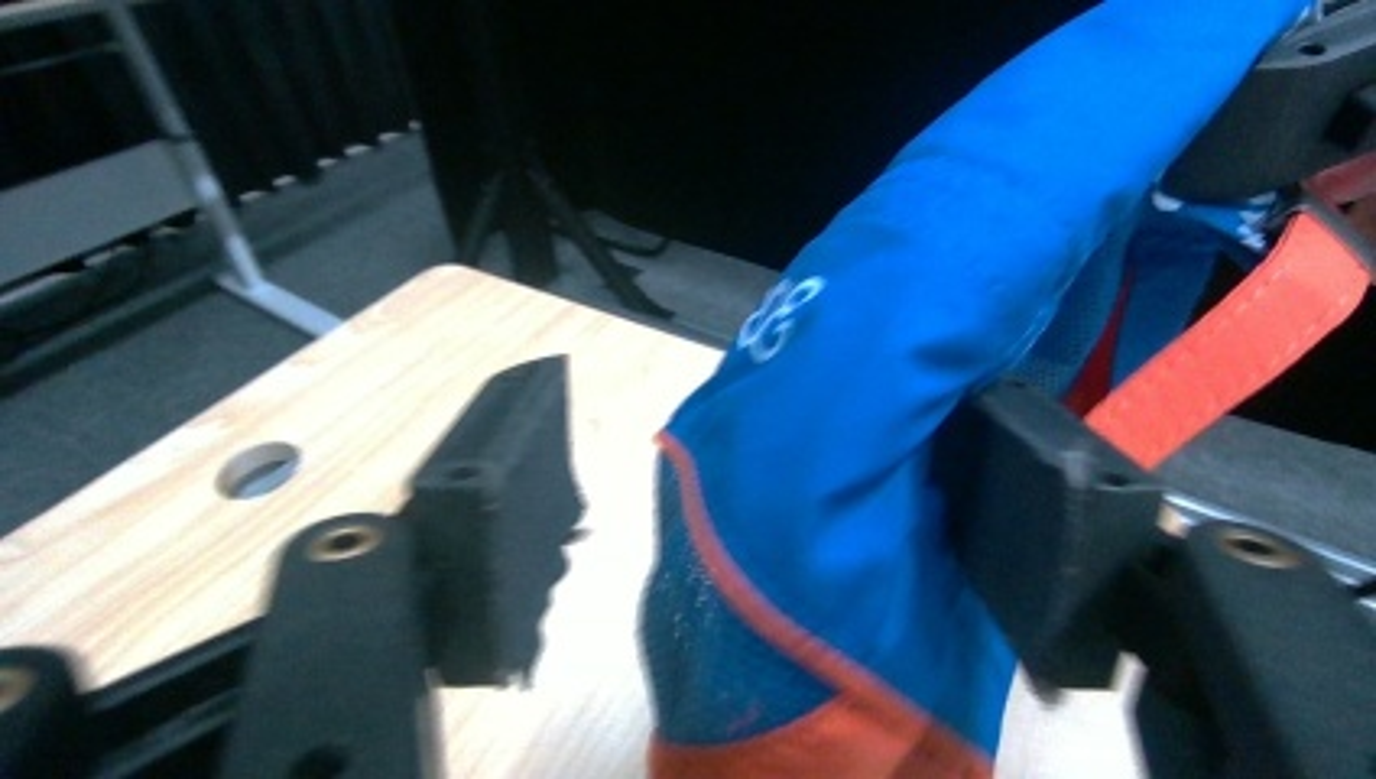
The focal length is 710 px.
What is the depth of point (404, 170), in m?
2.256
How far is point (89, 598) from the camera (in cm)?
38.2
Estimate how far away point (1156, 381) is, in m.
0.106
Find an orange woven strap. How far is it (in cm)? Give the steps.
Pixel: (1296, 296)
Opposite edges: (1207, 315), (1268, 378)
Span in pixels = sqrt((1268 - 1207)^2 + (378 - 315)^2) = 88 px
Real span ≈ 1.2 cm
Depth = focal length * real span / span in pixels = 710 * 1.2 / 88 = 9.7 cm
